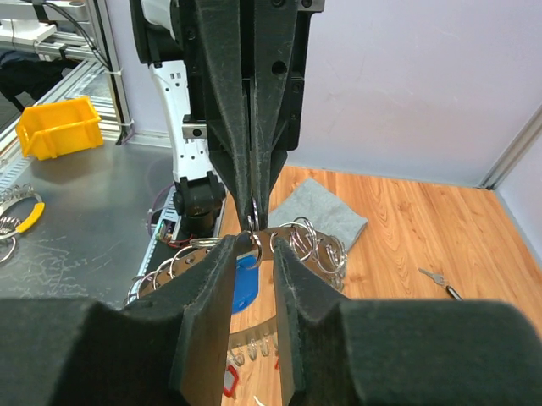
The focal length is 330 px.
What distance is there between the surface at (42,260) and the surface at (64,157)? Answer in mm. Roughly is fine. 303 mm
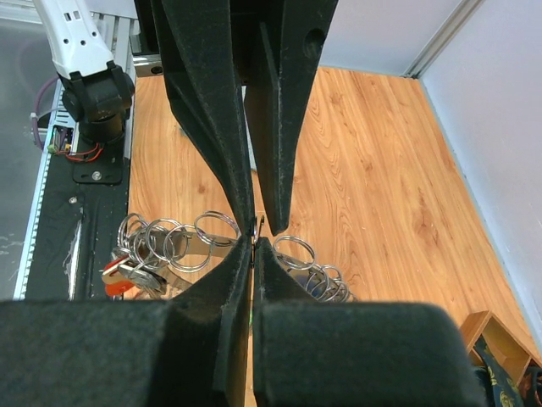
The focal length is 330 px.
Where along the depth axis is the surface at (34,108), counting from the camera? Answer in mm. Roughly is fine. 542 mm
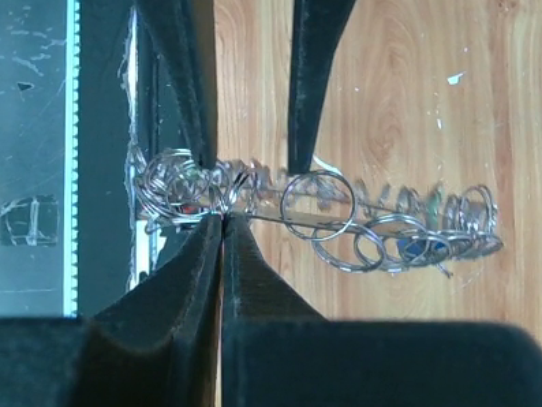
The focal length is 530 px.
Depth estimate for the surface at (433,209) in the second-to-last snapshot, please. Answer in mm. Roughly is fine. 686 mm
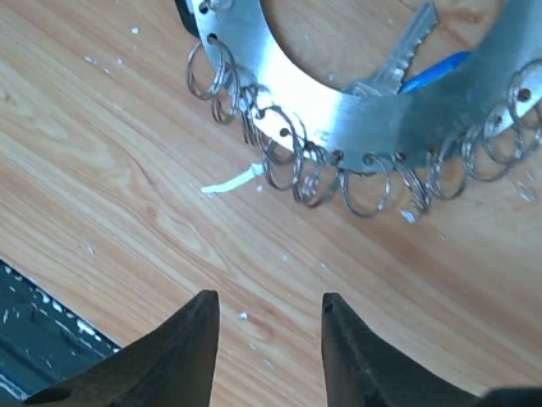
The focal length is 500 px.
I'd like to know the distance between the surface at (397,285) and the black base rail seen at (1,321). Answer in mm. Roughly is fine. 214 mm
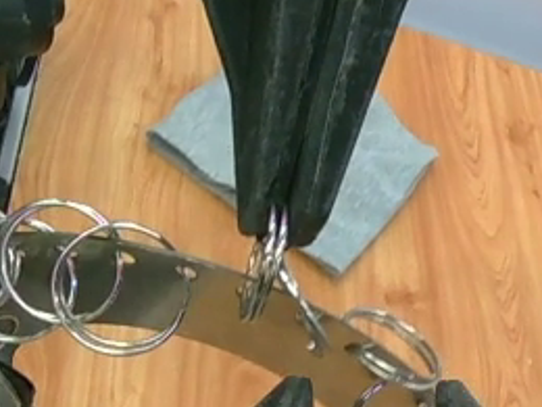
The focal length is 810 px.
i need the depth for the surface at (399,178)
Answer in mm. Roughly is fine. 671 mm
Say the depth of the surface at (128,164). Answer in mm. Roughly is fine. 613 mm
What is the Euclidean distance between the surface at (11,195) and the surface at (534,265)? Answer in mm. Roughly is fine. 421 mm
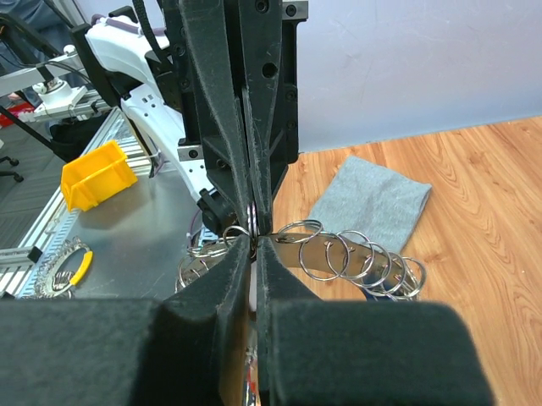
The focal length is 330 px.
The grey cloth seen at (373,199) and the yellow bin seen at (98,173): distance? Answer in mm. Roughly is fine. 613 mm
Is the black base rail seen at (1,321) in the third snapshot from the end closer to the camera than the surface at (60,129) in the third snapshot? yes
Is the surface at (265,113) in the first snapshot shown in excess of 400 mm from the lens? no
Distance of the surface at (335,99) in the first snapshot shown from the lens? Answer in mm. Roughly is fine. 797 mm
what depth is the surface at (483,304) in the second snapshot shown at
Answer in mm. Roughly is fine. 610 mm
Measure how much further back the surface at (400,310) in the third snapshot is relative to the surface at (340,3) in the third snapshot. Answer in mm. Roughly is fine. 372 mm
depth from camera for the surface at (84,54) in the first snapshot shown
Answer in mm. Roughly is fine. 1146 mm
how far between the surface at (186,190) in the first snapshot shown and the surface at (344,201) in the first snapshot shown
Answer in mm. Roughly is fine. 401 mm
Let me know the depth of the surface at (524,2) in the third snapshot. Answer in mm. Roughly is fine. 468 mm
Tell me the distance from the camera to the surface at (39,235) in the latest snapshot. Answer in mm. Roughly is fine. 772 mm
